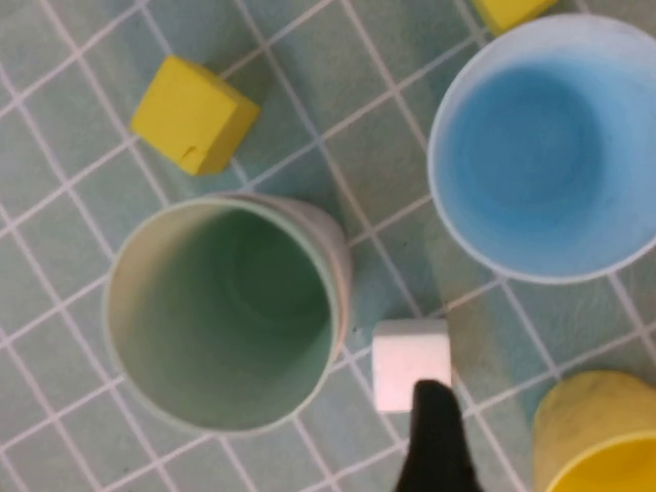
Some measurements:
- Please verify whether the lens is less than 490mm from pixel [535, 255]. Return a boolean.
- true
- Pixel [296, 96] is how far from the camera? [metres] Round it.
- 0.28m, roughly.
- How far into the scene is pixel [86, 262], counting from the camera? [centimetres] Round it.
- It's 32cm away.
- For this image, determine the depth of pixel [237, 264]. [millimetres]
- It's about 290mm away.
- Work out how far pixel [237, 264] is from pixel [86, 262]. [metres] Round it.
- Straight line: 0.08m.
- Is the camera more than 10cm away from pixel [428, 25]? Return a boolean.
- true
